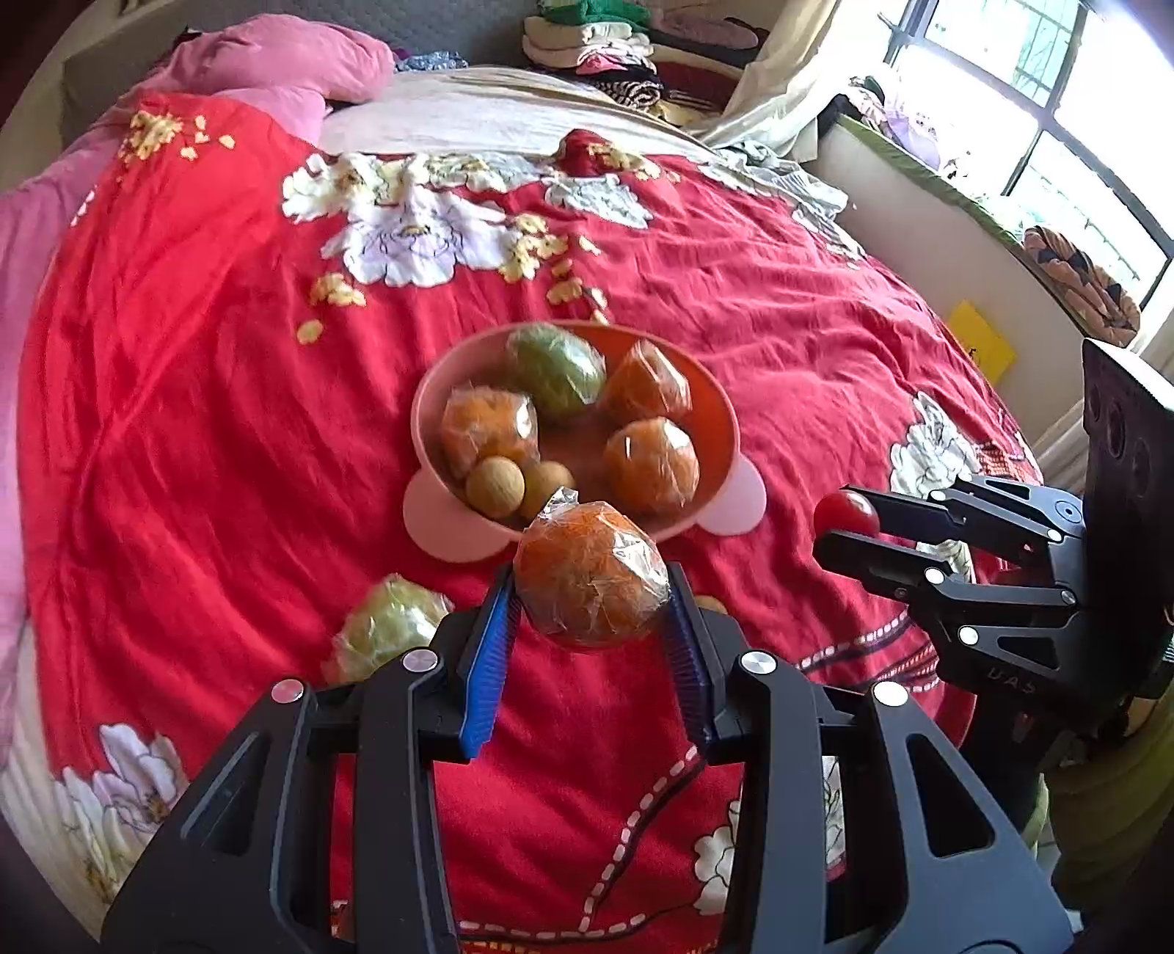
Prompt: If the red tomato at column 850, row 511 marks the destination, how far should the green fruit at column 556, row 365 travel left/right, up/down and forward/back as the camera sees it? Round it.
Response: Right: 12 cm, down: 6 cm, back: 5 cm.

Prompt: Looking at this image, is the green fruit at column 556, row 365 narrow enough for a gripper whose fingers open to 2.1 cm? Return a boolean.
Response: False

